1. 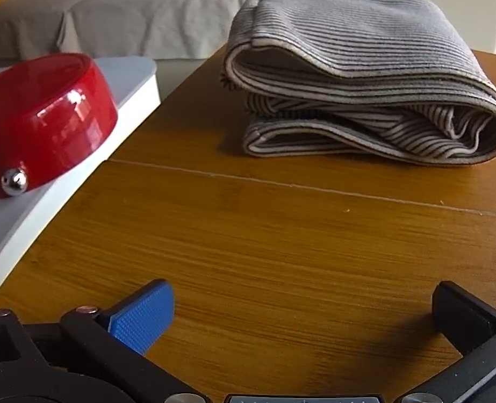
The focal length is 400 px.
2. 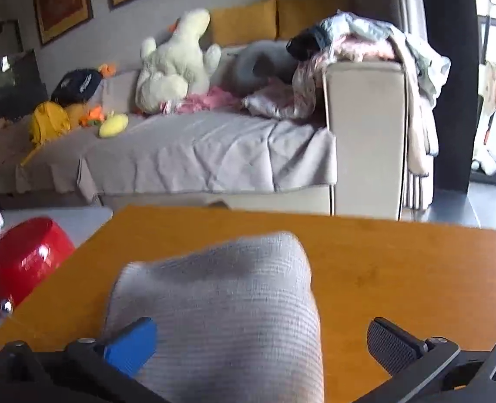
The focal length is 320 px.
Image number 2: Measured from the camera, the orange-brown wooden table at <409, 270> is 27.8 cm away.
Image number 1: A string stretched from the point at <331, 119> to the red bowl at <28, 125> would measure 34.7 cm.
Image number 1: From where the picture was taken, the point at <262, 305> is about 15.7 cm away.
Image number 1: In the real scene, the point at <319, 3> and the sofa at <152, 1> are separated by 100.1 cm, point to point.
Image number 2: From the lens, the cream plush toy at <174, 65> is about 152.0 cm away.
